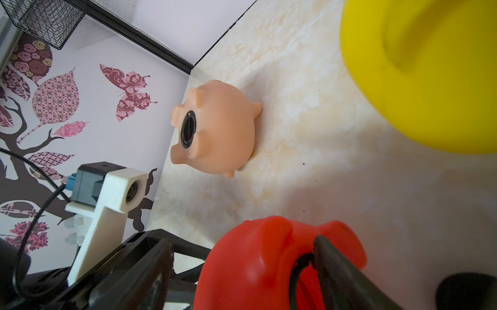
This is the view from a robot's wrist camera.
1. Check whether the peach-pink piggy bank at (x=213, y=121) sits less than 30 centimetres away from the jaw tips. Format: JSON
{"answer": true}
